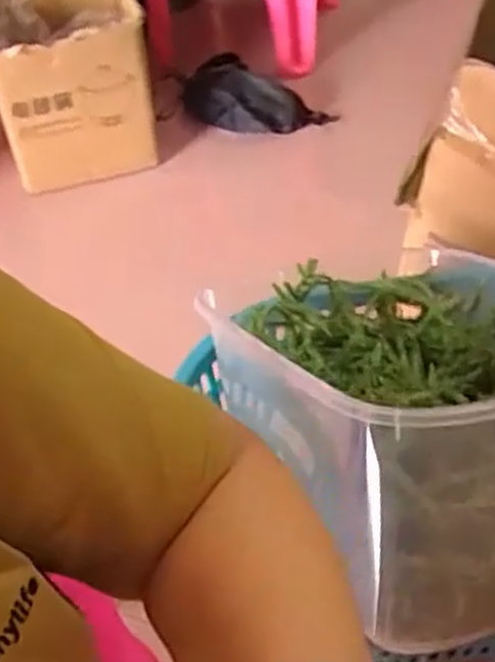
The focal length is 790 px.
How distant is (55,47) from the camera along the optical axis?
1.441m

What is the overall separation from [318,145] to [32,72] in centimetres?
57.5

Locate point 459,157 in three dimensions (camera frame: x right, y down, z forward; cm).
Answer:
(27.2, -21.7, 107.7)

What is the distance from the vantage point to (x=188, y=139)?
70.24 inches

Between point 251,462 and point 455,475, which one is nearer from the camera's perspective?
point 251,462

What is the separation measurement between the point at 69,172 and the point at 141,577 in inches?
56.27

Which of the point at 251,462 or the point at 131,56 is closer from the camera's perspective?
the point at 251,462

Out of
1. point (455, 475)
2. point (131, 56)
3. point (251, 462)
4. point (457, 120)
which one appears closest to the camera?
point (251, 462)

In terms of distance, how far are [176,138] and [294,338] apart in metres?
0.967

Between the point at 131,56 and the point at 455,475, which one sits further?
the point at 131,56

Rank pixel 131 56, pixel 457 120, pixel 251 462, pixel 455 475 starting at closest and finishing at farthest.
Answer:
pixel 251 462 → pixel 455 475 → pixel 457 120 → pixel 131 56

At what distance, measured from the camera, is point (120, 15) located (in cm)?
159.3

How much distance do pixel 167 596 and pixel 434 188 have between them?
3.058 ft

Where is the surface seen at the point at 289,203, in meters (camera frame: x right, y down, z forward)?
(0.089, -0.265, 1.767)

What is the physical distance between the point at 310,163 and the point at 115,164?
15.81 inches

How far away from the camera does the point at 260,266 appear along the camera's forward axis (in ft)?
6.071

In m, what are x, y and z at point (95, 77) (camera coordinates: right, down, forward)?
(-0.282, -0.460, 1.548)

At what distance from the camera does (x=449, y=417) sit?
0.574 metres

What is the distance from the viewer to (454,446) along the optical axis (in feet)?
2.604

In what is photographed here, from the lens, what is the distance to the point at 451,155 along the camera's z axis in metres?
1.084

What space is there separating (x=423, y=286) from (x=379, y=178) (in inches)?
29.78

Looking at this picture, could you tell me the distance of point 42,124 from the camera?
5.120ft

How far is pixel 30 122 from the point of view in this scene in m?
1.566
